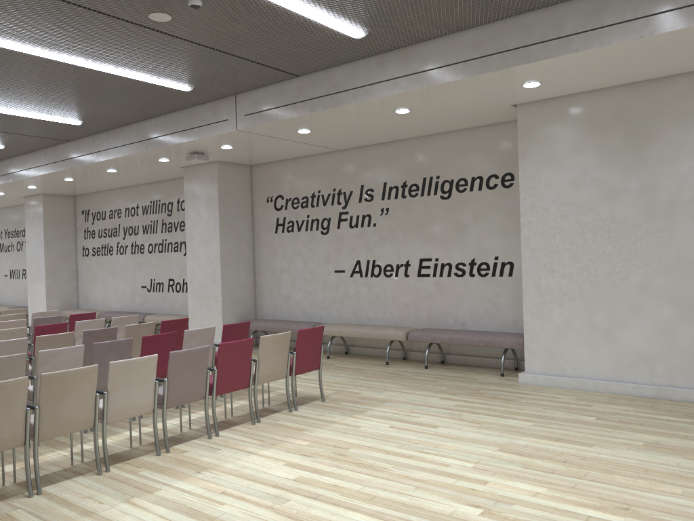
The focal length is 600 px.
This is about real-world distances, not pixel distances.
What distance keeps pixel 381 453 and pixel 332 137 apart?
5445 millimetres

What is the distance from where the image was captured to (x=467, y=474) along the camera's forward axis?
14.9 ft

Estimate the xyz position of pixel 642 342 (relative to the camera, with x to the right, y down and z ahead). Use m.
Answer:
(3.31, 0.92, 6.73)

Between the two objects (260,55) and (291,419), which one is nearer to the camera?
(291,419)

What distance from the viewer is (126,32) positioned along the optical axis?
6073 mm

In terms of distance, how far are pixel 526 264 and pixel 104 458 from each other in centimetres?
522

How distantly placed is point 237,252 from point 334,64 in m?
5.06

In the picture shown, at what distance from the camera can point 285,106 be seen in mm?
7891

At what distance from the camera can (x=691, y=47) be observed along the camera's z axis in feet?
18.3

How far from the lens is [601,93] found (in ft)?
22.7

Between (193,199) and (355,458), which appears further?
(193,199)

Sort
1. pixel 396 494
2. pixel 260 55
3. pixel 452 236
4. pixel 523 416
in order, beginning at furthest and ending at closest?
pixel 452 236 > pixel 260 55 > pixel 523 416 > pixel 396 494

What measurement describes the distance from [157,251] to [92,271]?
9.37 ft

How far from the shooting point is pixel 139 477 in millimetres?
4686

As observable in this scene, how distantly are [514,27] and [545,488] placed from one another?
429cm

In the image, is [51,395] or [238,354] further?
[238,354]

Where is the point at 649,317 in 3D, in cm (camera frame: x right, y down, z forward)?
(337, 63, 669)

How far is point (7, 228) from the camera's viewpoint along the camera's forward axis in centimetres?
1835

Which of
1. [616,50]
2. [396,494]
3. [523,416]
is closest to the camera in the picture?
[396,494]

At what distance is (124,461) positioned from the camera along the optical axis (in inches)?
200

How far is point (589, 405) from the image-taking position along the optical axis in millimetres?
6420

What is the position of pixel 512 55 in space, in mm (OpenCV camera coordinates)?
(1645, -2042, 5990)

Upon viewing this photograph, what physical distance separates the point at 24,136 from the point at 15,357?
6.79m
